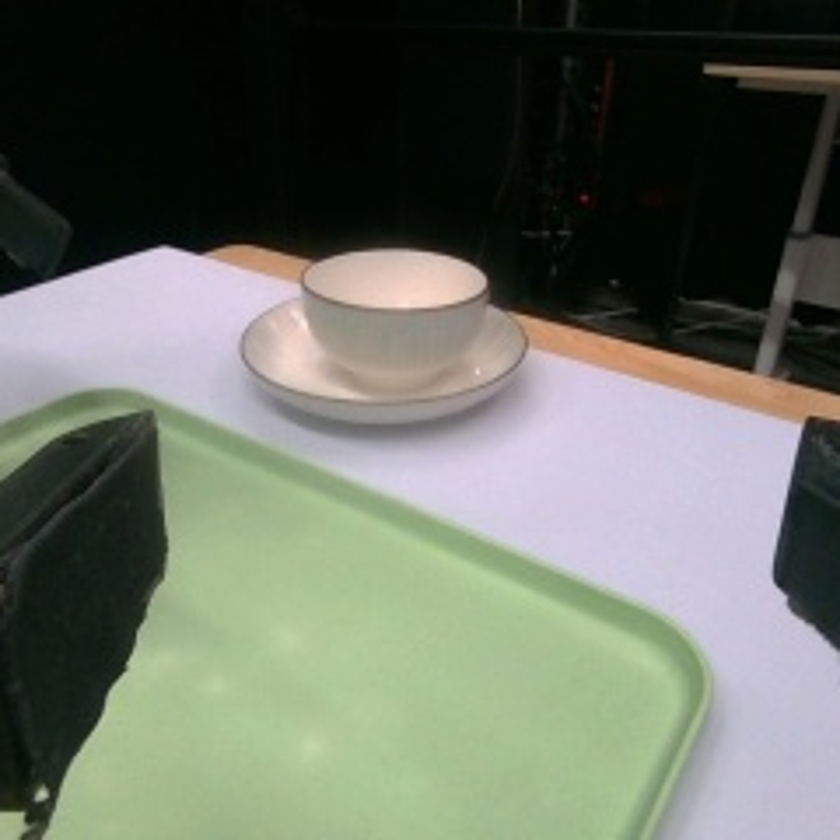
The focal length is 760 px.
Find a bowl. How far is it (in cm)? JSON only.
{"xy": [372, 313], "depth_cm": 41.7}
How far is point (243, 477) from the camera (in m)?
0.399
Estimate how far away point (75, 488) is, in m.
0.072
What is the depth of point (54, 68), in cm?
114.6
